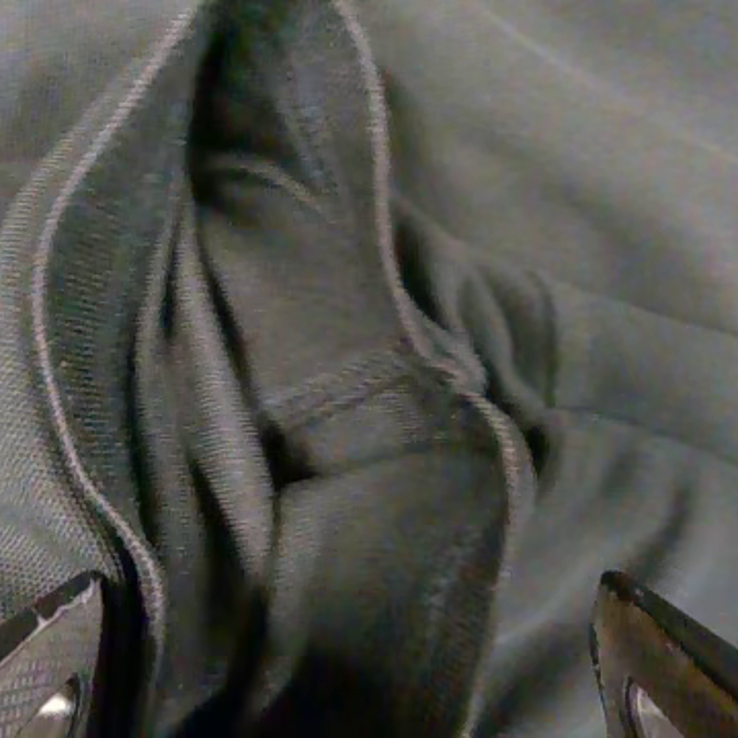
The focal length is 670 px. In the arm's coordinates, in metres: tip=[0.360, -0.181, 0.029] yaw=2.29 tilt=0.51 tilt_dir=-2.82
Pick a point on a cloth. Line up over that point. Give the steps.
Cloth: at (298, 411)
Spot straight below the gripper: (312, 538)
Gap right in the picture ≈ -0.003 m
Gap up in the picture ≈ 0.027 m
Picture right, in the arm's axes = (cos(yaw), sin(yaw)) = (cos(2.29), sin(2.29)) = (-0.659, 0.752)
Picture up, in the arm's axes = (-sin(yaw), cos(yaw)) = (-0.752, -0.659)
Move = gap right × picture right + gap up × picture up = -0.003 × (-0.659, 0.752) + 0.027 × (-0.752, -0.659) = (-0.018, -0.020) m
New position = tip + move = (0.360, -0.181) + (-0.018, -0.020) = (0.342, -0.201) m
Distance to move = √((-0.018)² + (-0.020)²) = 0.027 m
Lined up to begin with (within 0.02 m)? 0.027 ≥ 0.02, so no
